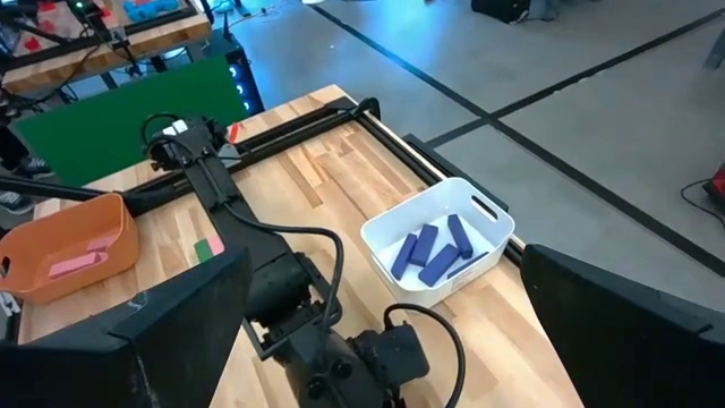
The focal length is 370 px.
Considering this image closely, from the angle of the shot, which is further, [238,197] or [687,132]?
[687,132]

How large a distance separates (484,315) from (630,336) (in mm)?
481

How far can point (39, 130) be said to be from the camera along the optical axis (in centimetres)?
141.3

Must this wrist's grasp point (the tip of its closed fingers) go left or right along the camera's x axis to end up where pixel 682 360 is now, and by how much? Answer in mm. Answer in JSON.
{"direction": "right", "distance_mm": 43}

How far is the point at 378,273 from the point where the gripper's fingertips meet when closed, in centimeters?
46.6

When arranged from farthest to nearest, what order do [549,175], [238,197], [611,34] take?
[611,34]
[549,175]
[238,197]

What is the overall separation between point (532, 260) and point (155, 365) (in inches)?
3.67

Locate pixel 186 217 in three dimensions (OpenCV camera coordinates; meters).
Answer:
(-0.345, 0.031, 0.728)

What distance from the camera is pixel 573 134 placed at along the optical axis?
2.017 m

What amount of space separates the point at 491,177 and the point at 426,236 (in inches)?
55.09

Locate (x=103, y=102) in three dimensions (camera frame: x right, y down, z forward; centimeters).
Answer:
(-102.1, -39.3, 145.1)

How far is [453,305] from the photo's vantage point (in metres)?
0.533

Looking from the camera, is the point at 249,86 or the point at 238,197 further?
the point at 249,86

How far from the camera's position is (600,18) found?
2909mm

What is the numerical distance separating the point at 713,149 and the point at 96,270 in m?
2.537

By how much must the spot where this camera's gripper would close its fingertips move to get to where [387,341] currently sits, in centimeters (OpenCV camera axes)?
(1.6, 11.6, 24.5)

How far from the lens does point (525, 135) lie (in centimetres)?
205.7

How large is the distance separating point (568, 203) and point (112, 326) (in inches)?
75.49

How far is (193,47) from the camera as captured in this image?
5.142 ft

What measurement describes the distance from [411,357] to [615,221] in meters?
1.646

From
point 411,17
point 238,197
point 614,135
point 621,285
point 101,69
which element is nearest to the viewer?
point 621,285

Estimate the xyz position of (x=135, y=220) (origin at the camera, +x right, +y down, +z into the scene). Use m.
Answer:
(-0.454, 0.038, 0.738)

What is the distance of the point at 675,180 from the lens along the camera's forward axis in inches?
67.10

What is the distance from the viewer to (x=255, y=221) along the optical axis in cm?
34.8

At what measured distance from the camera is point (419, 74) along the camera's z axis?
2659mm

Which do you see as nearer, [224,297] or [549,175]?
[224,297]

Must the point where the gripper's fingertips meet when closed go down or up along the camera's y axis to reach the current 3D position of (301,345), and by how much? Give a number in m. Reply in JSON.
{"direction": "down", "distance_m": 0.097}
